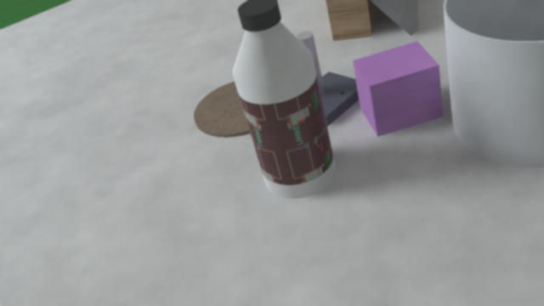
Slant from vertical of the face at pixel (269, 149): 0°
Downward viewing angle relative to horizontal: 36°
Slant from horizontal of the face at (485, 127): 89°
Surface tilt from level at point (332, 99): 0°
